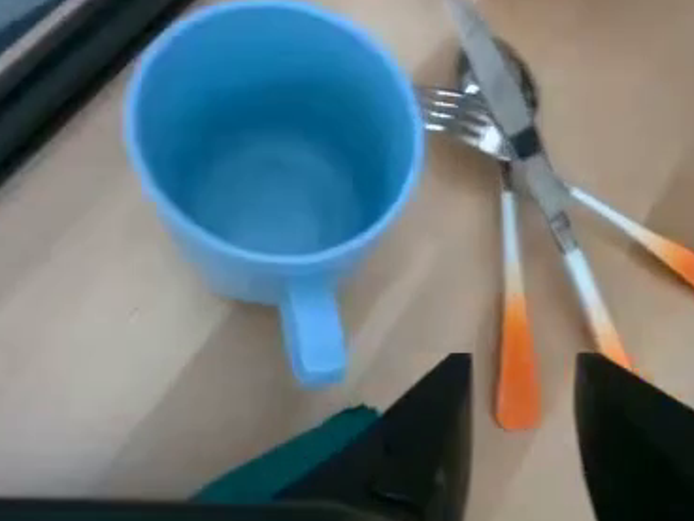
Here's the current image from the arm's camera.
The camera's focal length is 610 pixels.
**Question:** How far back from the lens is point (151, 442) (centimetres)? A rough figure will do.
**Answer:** about 24 centimetres

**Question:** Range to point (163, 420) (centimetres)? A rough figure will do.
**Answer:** about 24 centimetres

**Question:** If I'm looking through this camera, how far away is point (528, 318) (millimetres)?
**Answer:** about 278 millimetres

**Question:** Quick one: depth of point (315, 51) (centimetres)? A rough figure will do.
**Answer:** about 22 centimetres

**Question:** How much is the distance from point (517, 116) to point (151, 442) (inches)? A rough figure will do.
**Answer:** about 8 inches

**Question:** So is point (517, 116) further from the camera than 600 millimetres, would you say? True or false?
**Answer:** false

